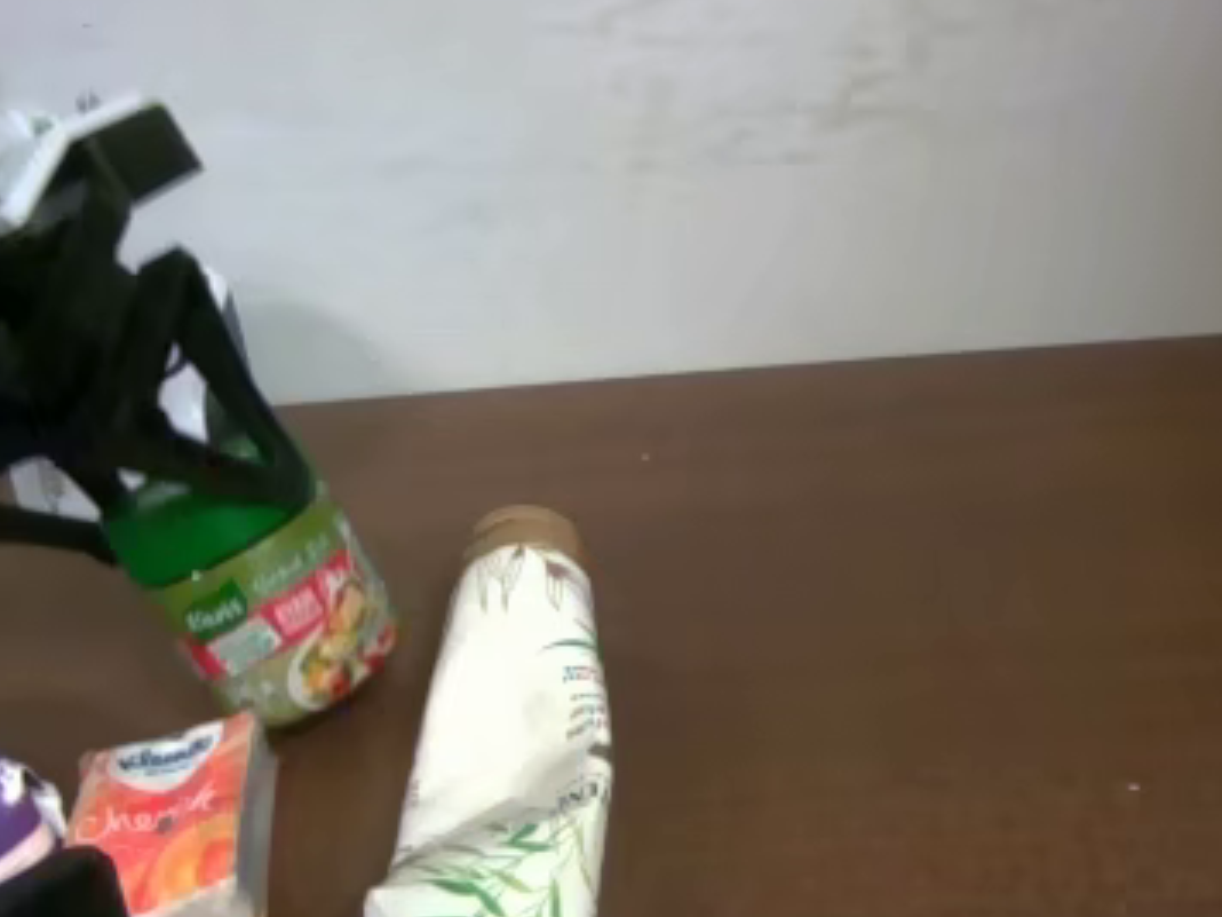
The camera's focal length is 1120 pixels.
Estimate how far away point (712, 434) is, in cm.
56.4
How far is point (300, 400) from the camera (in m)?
0.639
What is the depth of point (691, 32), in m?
0.546
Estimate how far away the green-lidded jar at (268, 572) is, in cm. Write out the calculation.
True span ≈ 6.1 cm
Edge pixels: (179, 633), (345, 522)
Apparent span = √((345 − 179)² + (633 − 522)²) = 200 px
Distance from the camera = focal length × true span / apparent span = 1120 × 6.1 / 200 = 34.2 cm
